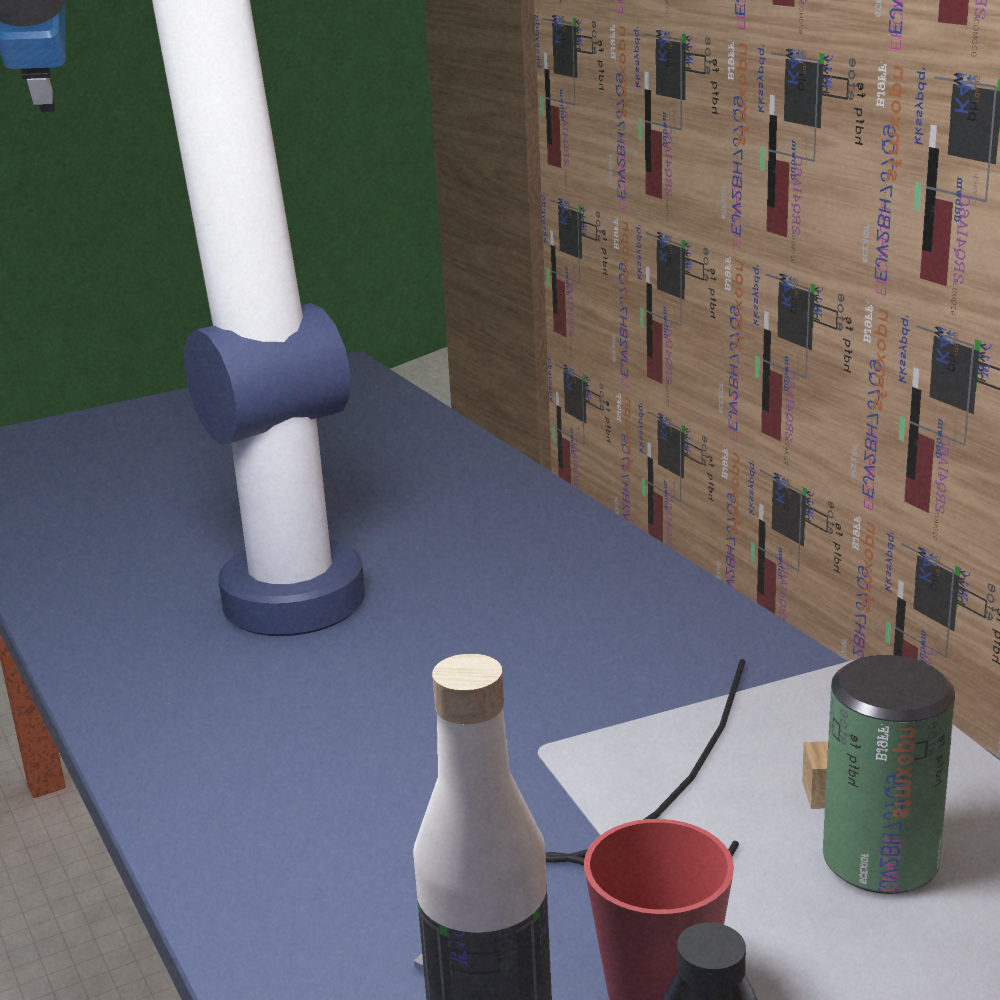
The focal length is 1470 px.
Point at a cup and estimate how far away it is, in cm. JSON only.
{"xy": [656, 881], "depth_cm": 77.3}
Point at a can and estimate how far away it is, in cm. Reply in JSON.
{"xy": [887, 772], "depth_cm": 79.7}
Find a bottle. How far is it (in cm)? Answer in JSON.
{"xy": [479, 852], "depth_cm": 64.2}
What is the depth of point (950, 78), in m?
1.20
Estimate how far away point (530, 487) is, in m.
1.38
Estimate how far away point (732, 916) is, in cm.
82.3
